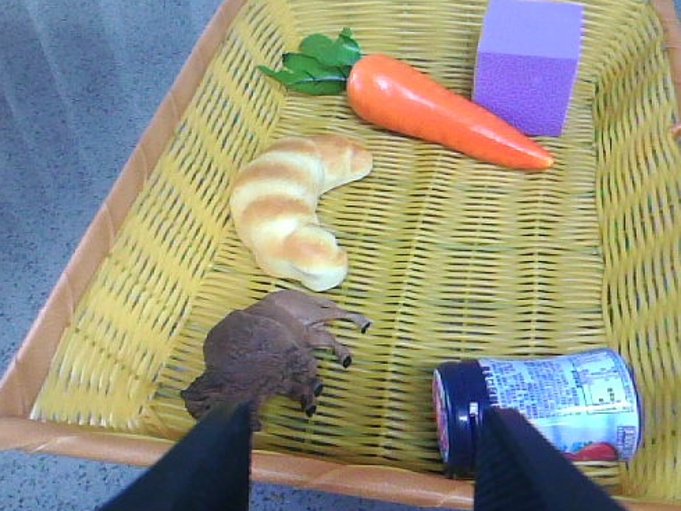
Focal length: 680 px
The purple block at x=528, y=45 measures 0.058 m across.
The straight-line distance between the brown toy animal at x=260, y=347 and the croissant at x=278, y=188 is 0.098 m.
The distance of the purple block at x=528, y=45 from the carrot at x=392, y=96 is about 0.087 m.
